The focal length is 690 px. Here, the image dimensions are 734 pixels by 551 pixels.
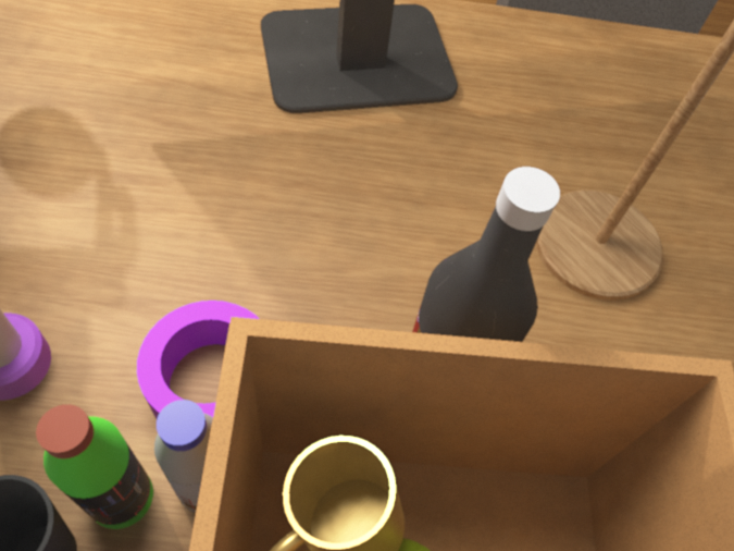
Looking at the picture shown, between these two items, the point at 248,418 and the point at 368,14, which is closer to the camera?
the point at 248,418

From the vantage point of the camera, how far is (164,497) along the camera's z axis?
558 millimetres

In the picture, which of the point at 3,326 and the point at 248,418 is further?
the point at 3,326

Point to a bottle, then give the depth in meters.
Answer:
(94, 466), 0.440 meters

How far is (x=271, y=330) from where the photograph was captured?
0.400m

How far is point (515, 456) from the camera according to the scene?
1.825ft

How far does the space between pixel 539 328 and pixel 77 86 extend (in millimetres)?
568

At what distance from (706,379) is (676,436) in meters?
0.055

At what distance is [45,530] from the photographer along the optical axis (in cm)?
53.4

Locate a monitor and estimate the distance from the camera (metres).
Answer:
(311, 33), 0.849 metres

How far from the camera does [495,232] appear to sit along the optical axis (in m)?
0.388

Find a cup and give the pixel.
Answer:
(7,536)

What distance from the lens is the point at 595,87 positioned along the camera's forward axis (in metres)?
0.857

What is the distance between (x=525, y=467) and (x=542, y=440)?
0.228 feet

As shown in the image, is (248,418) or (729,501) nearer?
(729,501)

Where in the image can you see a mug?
(337,511)

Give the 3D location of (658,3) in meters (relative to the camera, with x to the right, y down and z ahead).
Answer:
(0.565, -0.526, 1.345)

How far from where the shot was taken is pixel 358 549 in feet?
1.313

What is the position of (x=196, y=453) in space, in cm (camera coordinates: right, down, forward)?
(-11.2, 11.7, 45.5)

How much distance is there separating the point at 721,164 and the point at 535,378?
20.75 inches

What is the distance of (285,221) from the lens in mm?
711
